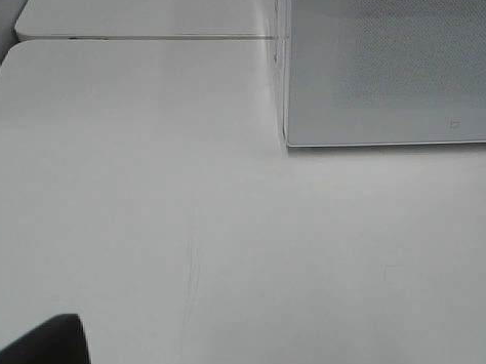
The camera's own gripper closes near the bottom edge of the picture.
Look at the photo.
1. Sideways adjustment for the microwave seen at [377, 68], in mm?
It comes to 80 millimetres to the right.
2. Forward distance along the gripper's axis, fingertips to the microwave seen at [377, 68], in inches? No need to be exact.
I'd say 15 inches.
